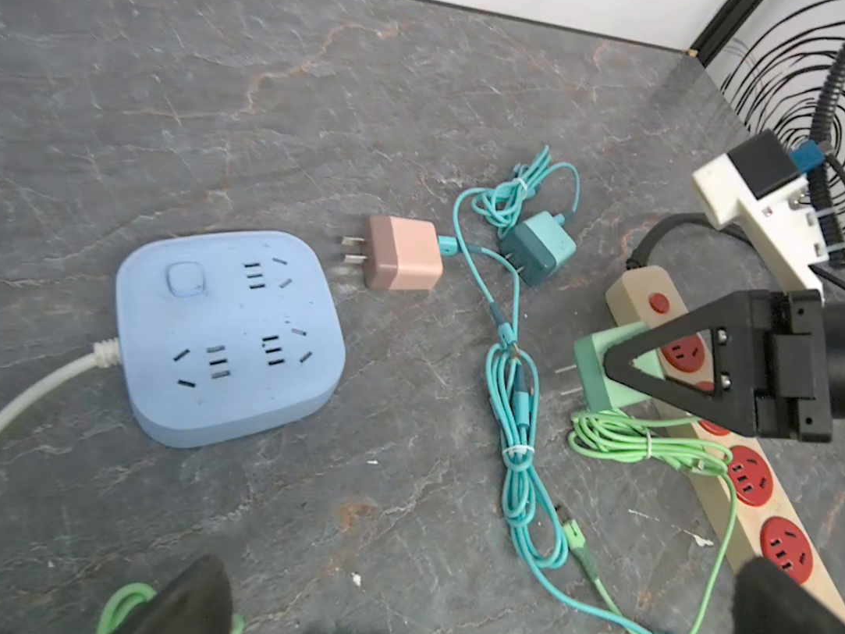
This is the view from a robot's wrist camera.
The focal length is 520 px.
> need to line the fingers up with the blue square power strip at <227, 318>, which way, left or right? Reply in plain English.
From the hand's current position, the blue square power strip at <227, 318> is to the left.
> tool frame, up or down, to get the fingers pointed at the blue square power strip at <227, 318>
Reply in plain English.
To aim directly at the blue square power strip at <227, 318>, the end effector must shift, in its own frame, down.
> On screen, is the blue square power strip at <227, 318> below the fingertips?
No.
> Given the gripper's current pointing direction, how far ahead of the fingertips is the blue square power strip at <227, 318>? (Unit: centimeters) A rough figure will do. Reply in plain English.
The blue square power strip at <227, 318> lies ahead of the gripper tips, along the gripper axis, by 16 centimeters.
